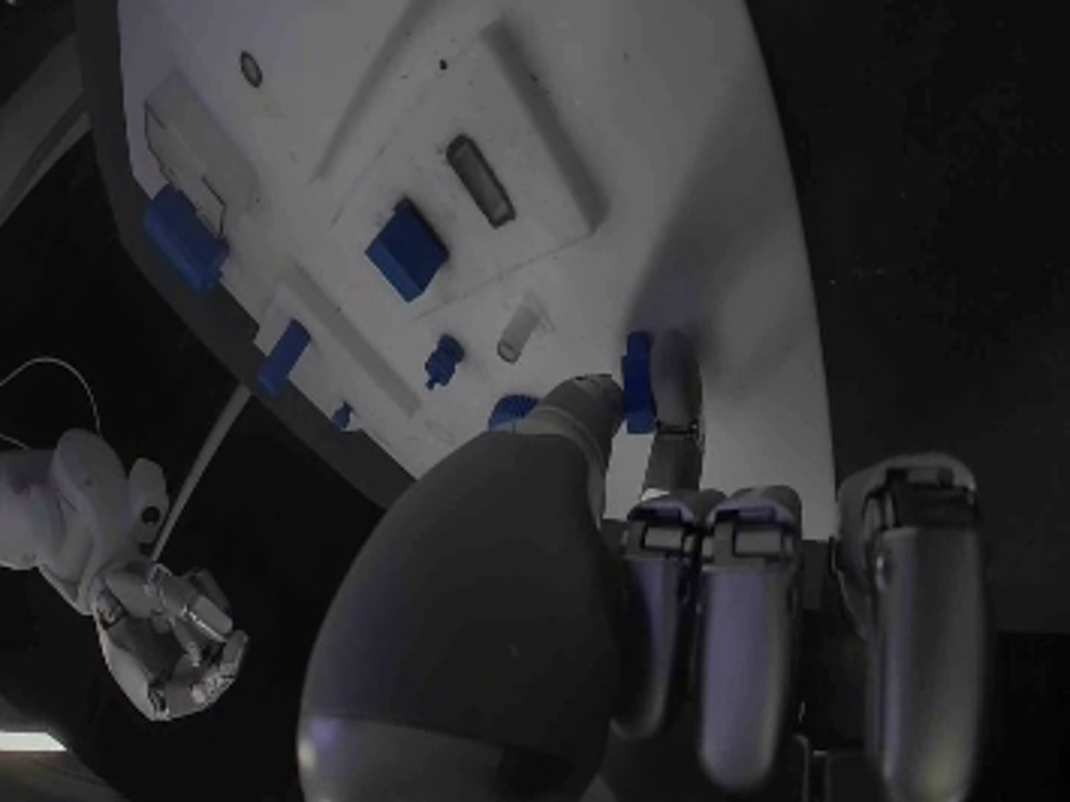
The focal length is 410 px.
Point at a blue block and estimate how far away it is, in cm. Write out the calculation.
Position in the image: (408, 254)
Edge pixels: (386, 225), (431, 279)
Size in pixels = √((431 − 386)² + (279 − 225)²) = 70 px
True size ≈ 2.1 cm
Distance from the camera = focal length × true size ÷ size in pixels = 410 × 2.1 ÷ 70 = 12.3 cm
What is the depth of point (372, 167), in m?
0.112
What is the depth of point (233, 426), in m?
0.903
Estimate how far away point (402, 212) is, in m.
0.117
